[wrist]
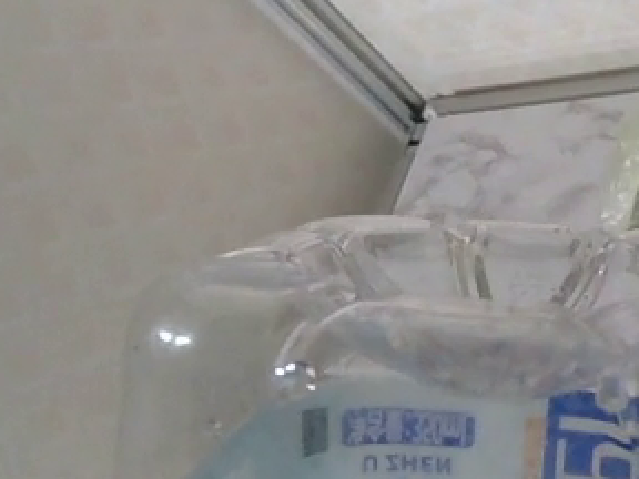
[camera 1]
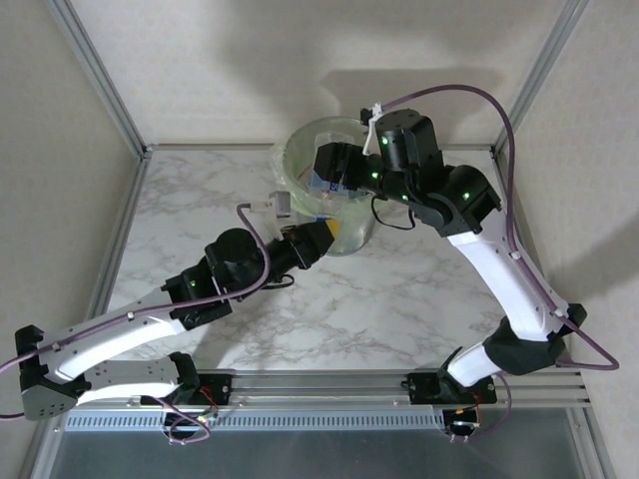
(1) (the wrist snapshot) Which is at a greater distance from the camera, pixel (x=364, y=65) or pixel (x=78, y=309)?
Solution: My answer is pixel (x=364, y=65).
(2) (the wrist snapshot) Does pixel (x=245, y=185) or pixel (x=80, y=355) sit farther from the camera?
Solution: The farther one is pixel (x=245, y=185).
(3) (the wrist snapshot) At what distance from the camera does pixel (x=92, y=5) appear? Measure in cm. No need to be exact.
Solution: Its depth is about 76 cm.
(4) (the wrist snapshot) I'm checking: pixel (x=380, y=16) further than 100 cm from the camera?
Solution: Nope
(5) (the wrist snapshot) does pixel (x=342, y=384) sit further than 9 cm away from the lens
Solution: Nope
